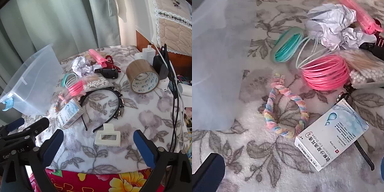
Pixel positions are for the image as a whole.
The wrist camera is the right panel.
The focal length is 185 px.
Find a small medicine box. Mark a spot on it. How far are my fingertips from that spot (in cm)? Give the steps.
Where the fingertips would meet: pixel (301, 150), depth ~ 13.1 cm
Small medicine box: pixel (331, 134), depth ~ 19.2 cm
Forward = object depth - fingertip depth = 19.2 - 13.1 = 6.1 cm
Right of the fingertips ~ 3.2 cm
Down from the fingertips ~ 0.0 cm
Straight-line distance = sqrt(forward**2 + right**2 + down**2) = sqrt(6.1**2 + 3.2**2 + 0.0**2) = 6.9 cm
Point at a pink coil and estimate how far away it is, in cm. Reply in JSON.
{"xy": [326, 73], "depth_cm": 23.6}
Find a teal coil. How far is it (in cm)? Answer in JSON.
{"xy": [288, 46], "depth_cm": 25.5}
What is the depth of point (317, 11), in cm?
25.7
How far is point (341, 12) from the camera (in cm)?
23.4
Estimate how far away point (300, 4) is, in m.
0.406
